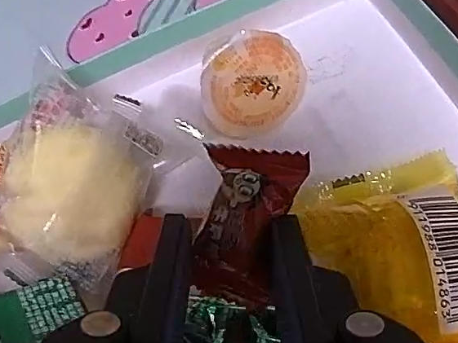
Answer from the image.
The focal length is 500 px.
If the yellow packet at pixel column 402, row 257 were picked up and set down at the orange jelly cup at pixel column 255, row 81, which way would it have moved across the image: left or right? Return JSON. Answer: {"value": "left"}
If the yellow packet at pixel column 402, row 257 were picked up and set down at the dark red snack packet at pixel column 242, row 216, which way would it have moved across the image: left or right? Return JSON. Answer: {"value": "left"}
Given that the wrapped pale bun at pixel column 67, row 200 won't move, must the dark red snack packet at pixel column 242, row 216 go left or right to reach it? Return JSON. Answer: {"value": "left"}
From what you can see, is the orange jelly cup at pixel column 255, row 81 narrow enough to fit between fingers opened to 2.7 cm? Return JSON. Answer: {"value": false}
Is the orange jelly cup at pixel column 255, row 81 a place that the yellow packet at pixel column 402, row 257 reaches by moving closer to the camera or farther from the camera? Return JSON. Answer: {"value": "farther"}
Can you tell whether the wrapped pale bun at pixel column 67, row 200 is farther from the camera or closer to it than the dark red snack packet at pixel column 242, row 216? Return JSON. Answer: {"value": "farther"}
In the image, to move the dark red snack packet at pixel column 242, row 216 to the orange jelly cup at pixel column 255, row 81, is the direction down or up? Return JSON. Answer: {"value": "up"}
